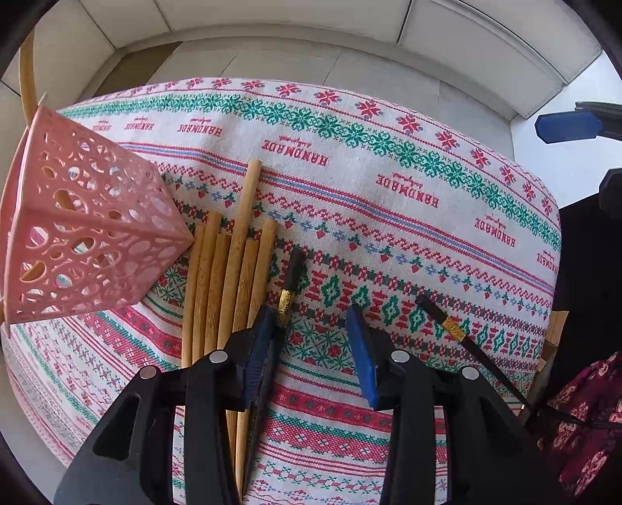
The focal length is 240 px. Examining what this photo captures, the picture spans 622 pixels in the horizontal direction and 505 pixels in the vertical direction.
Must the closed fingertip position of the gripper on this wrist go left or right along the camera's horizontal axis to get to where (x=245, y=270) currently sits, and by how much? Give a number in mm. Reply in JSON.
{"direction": "left", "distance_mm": 35}

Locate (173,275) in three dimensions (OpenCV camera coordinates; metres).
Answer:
(-0.085, 0.013, 0.130)

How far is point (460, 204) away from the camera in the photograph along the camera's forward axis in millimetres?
127

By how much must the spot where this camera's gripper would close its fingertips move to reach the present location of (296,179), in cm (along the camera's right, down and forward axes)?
(-0.8, -7.7, 0.1)

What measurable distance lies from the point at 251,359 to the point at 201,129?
0.473 ft

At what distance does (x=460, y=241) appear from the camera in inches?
4.94

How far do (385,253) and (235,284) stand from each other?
0.270ft

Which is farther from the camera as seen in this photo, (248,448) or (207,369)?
(248,448)

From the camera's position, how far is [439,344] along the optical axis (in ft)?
0.399

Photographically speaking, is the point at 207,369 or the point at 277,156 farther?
the point at 277,156

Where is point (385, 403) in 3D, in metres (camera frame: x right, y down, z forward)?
(0.023, 0.046, 0.062)

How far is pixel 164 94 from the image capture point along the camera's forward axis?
14.4 centimetres

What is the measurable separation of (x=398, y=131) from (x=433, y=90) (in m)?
0.605

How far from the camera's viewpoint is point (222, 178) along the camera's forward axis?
0.134 meters

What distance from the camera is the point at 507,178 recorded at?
12.6 cm

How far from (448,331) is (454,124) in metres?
0.625

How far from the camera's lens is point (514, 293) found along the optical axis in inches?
4.75

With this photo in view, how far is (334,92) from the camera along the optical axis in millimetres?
137

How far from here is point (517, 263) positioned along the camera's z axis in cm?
12.2

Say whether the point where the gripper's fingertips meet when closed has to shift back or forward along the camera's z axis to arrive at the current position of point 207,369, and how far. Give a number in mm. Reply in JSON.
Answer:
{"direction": "back", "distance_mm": 62}

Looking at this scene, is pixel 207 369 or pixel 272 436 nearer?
pixel 207 369

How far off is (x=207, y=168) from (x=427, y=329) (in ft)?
0.541

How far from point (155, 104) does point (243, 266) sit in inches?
6.64

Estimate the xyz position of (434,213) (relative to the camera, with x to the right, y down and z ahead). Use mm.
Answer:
(72, -24, 127)

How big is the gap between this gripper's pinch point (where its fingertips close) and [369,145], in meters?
0.106
